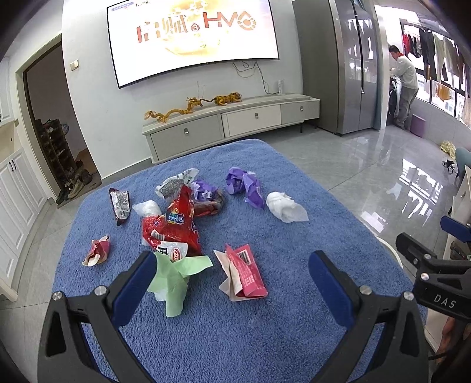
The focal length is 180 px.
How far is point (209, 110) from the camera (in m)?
1.325
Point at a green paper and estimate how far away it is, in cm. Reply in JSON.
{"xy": [173, 280], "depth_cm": 17.0}
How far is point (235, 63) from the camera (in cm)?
134.6
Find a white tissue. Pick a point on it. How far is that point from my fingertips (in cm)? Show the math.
Where the fingertips would meet: pixel (232, 245), depth ≈ 13.1 cm
White tissue: pixel (284, 206), depth ≈ 23.4 cm
Ahead = object depth - fingertip depth = 23.4 - 13.1 = 10.3 cm
Right of the fingertips ≈ 6.9 cm
Down from the fingertips ≈ -2.5 cm
Total distance = √(ahead² + right² + down²) = √(10.3² + 6.9² + (-2.5)²) = 12.6 cm
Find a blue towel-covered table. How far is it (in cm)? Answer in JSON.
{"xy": [265, 324], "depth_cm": 14.5}
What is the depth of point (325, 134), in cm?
170.5
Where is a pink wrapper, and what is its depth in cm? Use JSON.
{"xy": [246, 272], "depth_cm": 17.6}
